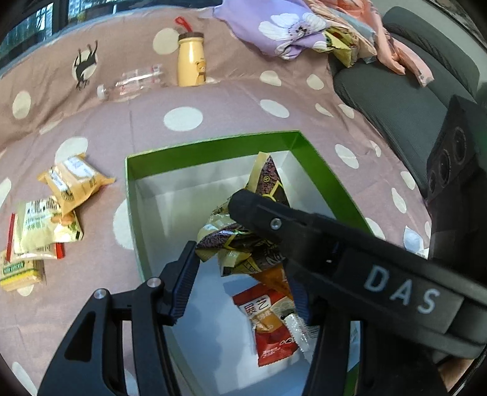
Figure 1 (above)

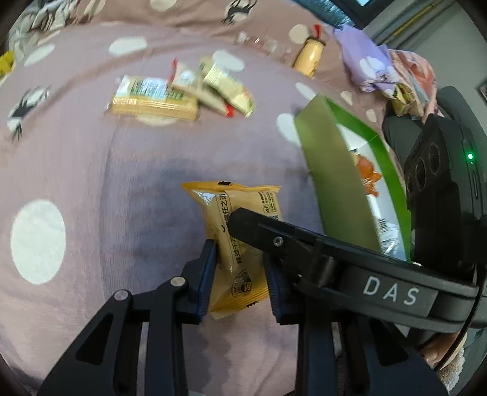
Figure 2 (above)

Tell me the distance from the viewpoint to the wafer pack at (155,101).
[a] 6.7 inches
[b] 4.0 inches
[a]
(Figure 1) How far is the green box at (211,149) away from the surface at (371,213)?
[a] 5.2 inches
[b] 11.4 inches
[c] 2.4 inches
[b]
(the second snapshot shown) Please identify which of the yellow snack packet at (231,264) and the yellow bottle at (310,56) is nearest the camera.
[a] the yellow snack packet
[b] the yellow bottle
[a]
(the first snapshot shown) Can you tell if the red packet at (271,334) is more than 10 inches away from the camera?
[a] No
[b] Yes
[a]
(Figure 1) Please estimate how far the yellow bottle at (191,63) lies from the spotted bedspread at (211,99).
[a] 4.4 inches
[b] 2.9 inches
[a]
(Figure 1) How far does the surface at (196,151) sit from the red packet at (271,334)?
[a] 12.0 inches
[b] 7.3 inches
[b]
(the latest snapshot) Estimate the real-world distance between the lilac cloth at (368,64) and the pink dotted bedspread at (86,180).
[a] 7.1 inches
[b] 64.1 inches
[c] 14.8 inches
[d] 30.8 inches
[d]
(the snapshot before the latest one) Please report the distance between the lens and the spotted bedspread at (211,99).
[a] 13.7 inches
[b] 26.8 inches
[a]
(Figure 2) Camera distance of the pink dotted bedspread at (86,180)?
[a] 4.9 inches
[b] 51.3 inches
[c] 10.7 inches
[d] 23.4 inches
[a]
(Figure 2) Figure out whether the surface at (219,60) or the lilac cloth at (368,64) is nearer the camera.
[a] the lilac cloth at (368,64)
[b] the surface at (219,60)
[b]
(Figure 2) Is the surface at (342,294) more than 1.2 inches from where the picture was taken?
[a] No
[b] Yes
[b]
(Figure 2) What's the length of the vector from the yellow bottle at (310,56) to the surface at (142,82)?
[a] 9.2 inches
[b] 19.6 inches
[b]
